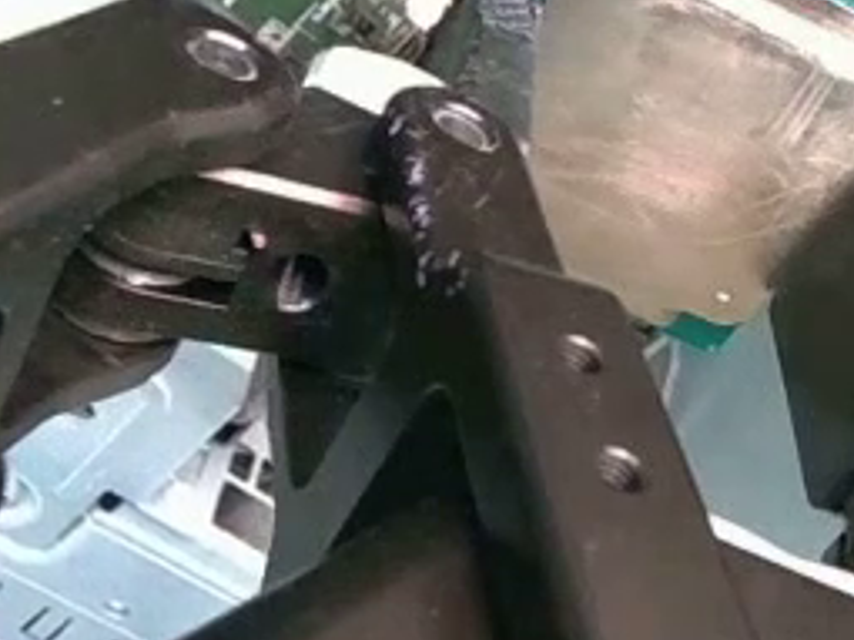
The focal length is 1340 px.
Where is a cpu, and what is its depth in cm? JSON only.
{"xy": [704, 108], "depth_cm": 14.1}
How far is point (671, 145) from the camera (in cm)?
14.4
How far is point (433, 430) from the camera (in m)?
0.092
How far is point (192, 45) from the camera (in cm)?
10.4
